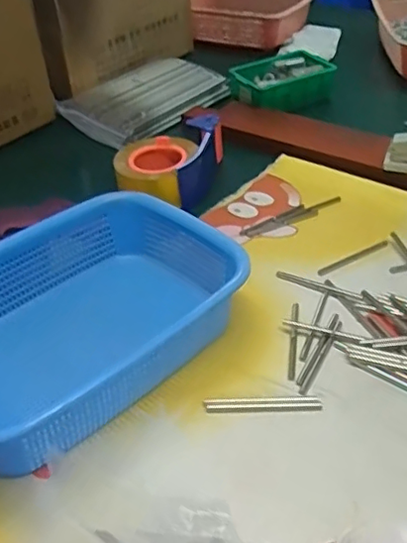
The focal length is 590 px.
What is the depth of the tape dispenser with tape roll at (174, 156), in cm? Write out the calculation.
Opposite edges: (112, 161), (222, 161)
True size ≈ 13.8 cm
Size in pixels = 222 - 112 = 110 px
Depth = focal length · true size / size in pixels = 590 · 13.8 / 110 = 74.0 cm
